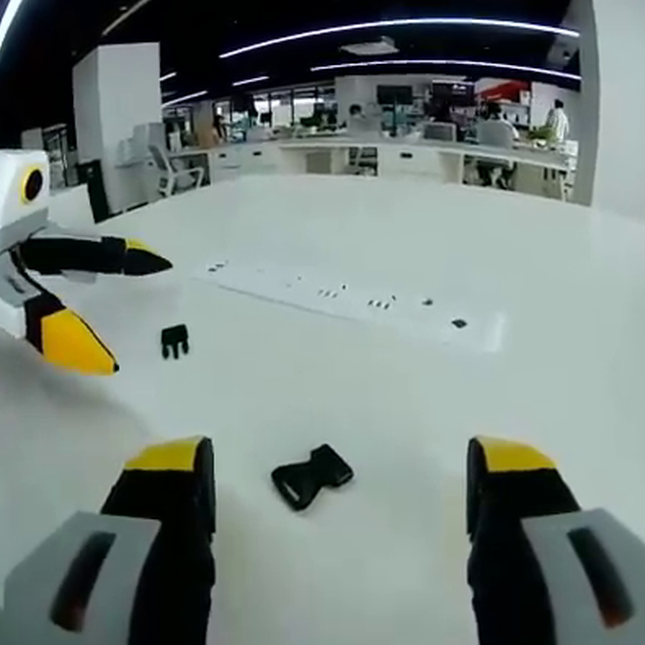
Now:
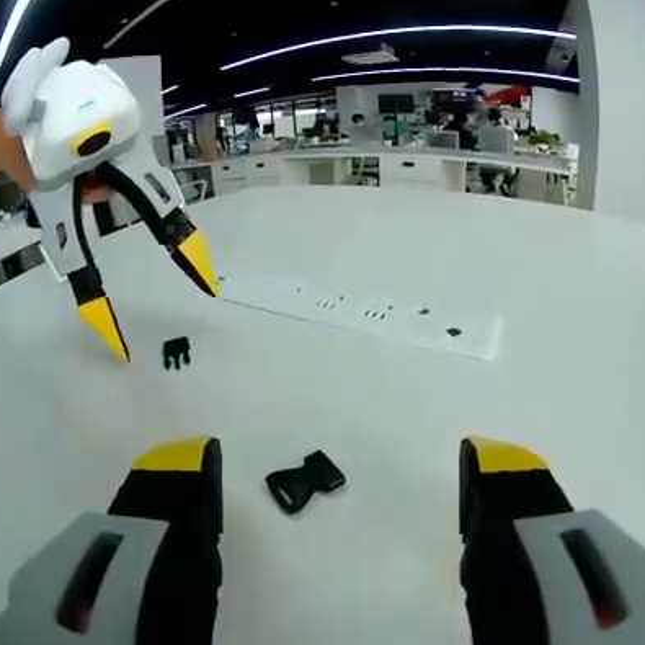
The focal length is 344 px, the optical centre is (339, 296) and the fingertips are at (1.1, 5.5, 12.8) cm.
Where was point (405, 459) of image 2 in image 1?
[412, 454]
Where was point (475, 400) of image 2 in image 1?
[478, 393]
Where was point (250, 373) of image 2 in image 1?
[251, 363]
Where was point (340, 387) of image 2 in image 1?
[344, 379]
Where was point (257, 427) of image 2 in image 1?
[259, 420]
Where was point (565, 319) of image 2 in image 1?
[569, 314]
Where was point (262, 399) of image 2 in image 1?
[263, 390]
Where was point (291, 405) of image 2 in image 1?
[294, 397]
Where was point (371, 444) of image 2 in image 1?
[378, 438]
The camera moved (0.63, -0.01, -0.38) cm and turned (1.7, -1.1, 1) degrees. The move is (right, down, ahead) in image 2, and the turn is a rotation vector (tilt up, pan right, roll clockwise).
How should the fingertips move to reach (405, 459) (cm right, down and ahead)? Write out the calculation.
Same point in image 1: (412, 454)
Lens distortion: large, but it has little effect on this depth
Without the rotation = (412, 454) rotated by (-1.7, 1.1, -1) degrees = (423, 466)
Parallax in x = 423 - 405 = 18 px
Pixels from centre = 423 - 339 = 84 px
Depth = (focal length * move right - pixels from centre * move ahead) / parallax = (344 * 0.63 - 84 * (-0.38)) / 18 = (216.72 - (-31.92)) / 18 = 248.64 / 18 = 13.8 cm
Right of the camera: about 3.0 cm
Down from the camera: about 7.3 cm
Offset = (right, down, depth) - fingertips = (3.0, 7.3, 13.8) - (1.1, 5.5, 12.8) = (1.9, 1.8, 1.0) cm
If I closed now, would that point be between the fingertips? maybe
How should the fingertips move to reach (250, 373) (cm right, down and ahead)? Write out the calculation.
Same point in image 1: (251, 363)
Lens distortion: small
Without the rotation = (251, 363) rotated by (-1.7, 1.1, -1) degrees = (259, 375)
Parallax in x = 259 - 250 = 9 px, too small to triangulate
Depth: about 20.0 cm
Right of the camera: about -5.4 cm
Down from the camera: about 4.7 cm
Offset = (right, down, depth) - fingertips = (-5.4, 4.7, 20.0) - (1.1, 5.5, 12.8) = (-6.5, -0.8, 7.2) cm
If I closed now, would that point be between the fingertips? no
